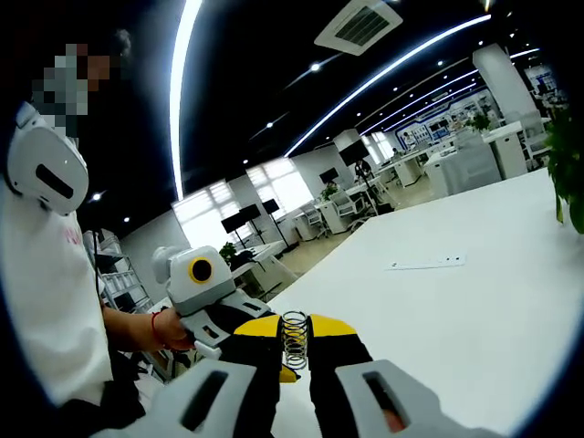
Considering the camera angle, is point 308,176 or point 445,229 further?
point 308,176

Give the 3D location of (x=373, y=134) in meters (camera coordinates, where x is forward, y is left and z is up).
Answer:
(5.850, -2.759, 3.240)

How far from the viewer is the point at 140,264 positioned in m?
3.402

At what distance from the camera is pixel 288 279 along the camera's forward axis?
3.208 m

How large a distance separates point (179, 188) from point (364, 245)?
3.769 m

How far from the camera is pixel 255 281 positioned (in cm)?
320.6

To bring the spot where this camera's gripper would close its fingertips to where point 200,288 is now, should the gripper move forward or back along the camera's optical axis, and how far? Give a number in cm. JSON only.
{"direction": "forward", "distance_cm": 5.7}

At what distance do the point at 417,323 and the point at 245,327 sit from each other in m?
0.407

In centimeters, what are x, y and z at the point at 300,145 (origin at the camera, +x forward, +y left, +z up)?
(560.1, -15.9, 250.3)

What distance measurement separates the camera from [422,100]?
15.556 feet

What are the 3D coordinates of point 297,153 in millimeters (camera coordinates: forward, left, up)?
(5989, -48, 2373)

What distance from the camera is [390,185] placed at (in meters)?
6.109

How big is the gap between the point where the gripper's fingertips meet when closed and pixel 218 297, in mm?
124

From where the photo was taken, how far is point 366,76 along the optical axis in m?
2.967

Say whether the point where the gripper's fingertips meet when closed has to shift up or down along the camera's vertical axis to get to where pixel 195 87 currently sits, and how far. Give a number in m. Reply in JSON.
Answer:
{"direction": "up", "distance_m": 1.907}

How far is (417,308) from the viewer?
0.358m

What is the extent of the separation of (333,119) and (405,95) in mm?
2747

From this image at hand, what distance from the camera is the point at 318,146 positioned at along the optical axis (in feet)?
20.623

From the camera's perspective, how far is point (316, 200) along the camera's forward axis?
217.89 inches

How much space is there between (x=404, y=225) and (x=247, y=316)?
0.897 meters

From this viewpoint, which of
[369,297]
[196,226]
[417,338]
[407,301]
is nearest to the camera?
[417,338]

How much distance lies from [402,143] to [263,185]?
5.280 m

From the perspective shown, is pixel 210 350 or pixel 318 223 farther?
pixel 318 223

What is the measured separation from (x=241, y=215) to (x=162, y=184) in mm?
2073

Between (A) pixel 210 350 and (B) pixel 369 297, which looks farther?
(B) pixel 369 297

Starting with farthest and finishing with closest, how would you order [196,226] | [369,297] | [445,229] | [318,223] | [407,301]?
[318,223]
[196,226]
[445,229]
[369,297]
[407,301]

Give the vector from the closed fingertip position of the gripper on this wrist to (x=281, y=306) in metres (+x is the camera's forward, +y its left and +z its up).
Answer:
(0.640, 0.064, -0.277)
